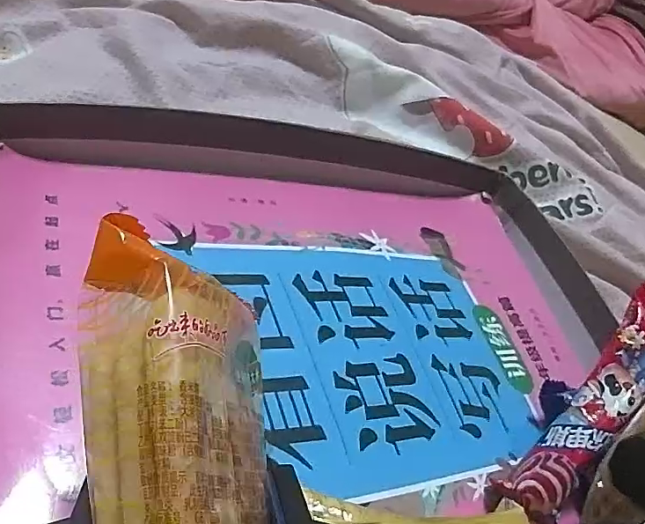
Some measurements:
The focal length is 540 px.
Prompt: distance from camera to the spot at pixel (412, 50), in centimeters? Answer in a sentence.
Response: The photo places the spot at pixel (412, 50) at a depth of 46.6 cm.

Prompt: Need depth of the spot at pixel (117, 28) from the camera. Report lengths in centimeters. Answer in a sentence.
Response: The photo places the spot at pixel (117, 28) at a depth of 30.9 cm.

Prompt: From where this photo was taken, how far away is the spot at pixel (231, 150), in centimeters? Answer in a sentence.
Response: Looking through the camera, the spot at pixel (231, 150) is about 25.5 cm away.

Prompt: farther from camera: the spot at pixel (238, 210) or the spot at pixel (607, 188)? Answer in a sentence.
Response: For the spot at pixel (238, 210) versus the spot at pixel (607, 188), the deeper object is the spot at pixel (607, 188).

